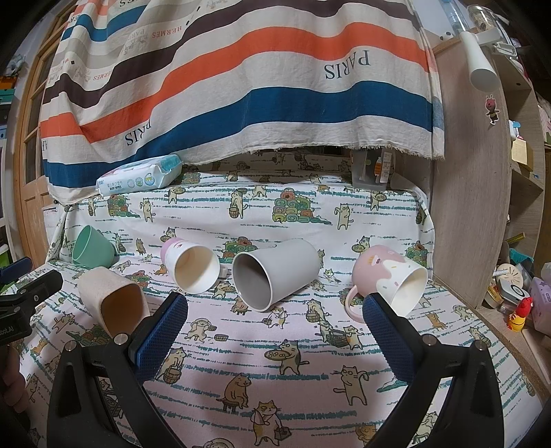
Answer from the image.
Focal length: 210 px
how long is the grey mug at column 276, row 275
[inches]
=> 5.2 inches
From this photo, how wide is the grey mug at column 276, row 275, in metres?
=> 0.070 metres
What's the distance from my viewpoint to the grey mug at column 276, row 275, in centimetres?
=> 25.2 centimetres
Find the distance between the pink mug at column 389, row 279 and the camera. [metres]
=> 0.231 metres
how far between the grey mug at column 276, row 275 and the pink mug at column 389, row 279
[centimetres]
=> 14.2 centimetres
